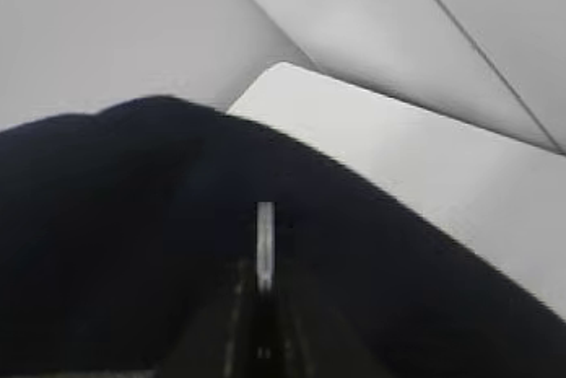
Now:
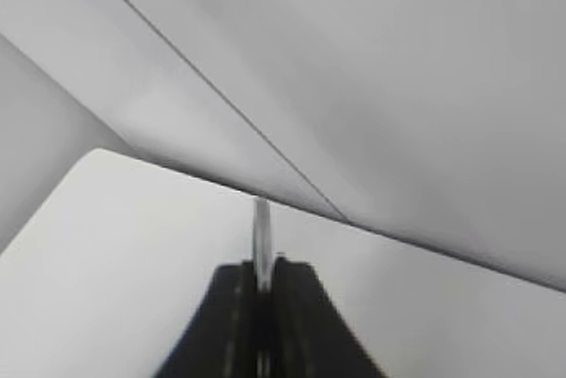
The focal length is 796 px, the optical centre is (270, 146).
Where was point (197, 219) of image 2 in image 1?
[385, 139]
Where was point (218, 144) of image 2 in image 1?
[418, 63]
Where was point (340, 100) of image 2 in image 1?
out of view
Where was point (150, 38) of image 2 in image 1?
out of view
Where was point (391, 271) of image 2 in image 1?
out of view
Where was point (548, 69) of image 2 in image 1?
out of view
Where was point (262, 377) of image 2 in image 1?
on the gripper
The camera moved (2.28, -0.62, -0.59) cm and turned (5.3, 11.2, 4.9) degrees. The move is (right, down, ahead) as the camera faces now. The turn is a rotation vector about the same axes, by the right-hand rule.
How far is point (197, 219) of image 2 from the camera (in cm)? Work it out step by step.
In image 1: (385, 139)
Lens distortion: small
With the camera's turn undone = (385, 139) rotated by (-5.3, -11.2, -4.9) degrees = (231, 210)
Shift in x = 231 - 197 = 34 px
Pixels from centre = 231 - 270 = -39 px
Depth = (focal length * move right - pixels from centre * move ahead) / shift = (796 * 2.28 - (-39) * (-0.59)) / 34 = (1814.88 - 23.01) / 34 = 1791.87 / 34 = 52.7 cm
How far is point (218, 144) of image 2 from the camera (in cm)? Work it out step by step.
In image 1: (418, 63)
Lens distortion: small
With the camera's turn undone = (418, 63) rotated by (-5.3, -11.2, -4.9) degrees = (256, 132)
Shift in x = 256 - 218 = 38 px
Pixels from centre = 256 - 270 = -14 px
Depth = (focal length * move right - pixels from centre * move ahead) / shift = (796 * 2.28 - (-14) * (-0.59)) / 38 = (1814.88 - 8.26) / 38 = 1806.62 / 38 = 47.5 cm
